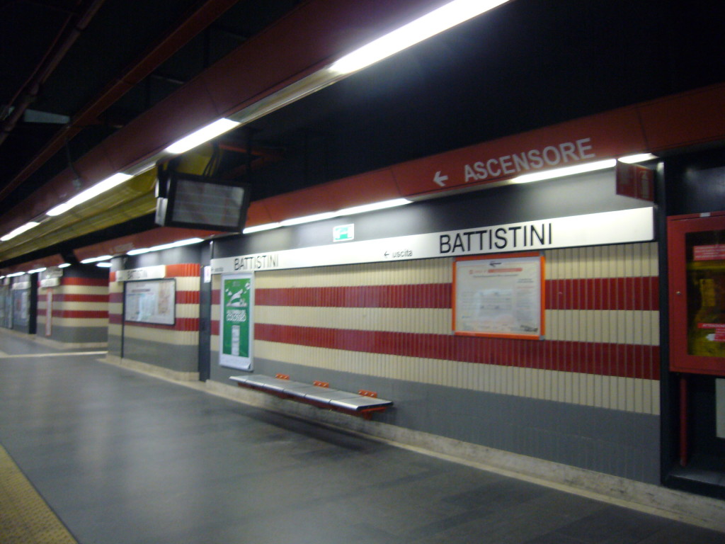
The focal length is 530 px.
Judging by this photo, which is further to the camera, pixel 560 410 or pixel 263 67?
pixel 560 410

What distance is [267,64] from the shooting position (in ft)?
11.0

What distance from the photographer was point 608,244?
3.95m

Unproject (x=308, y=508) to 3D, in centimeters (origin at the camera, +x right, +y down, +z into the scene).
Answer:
(-38, 167, 372)

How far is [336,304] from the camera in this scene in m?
6.43

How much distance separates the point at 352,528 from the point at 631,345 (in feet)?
7.66

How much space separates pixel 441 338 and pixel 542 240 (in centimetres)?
140

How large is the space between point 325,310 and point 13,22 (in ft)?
13.7

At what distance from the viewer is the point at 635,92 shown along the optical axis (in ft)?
12.8

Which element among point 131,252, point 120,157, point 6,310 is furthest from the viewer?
point 6,310

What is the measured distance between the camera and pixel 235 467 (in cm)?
466

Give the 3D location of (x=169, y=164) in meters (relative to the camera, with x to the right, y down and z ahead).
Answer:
(-2.19, -1.22, 6.00)

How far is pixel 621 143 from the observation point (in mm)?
3465

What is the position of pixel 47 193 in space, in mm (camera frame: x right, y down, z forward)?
(-4508, -1128, 7535)

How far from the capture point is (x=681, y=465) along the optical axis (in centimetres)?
365

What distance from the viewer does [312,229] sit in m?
6.81

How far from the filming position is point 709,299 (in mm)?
3465

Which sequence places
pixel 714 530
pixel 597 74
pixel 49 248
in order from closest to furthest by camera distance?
pixel 714 530 → pixel 597 74 → pixel 49 248

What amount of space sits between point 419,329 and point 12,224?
816cm

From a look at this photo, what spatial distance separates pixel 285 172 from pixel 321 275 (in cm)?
180

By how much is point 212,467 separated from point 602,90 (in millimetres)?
4526

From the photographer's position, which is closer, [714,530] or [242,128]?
[714,530]

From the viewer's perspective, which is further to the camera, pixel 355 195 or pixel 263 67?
pixel 355 195
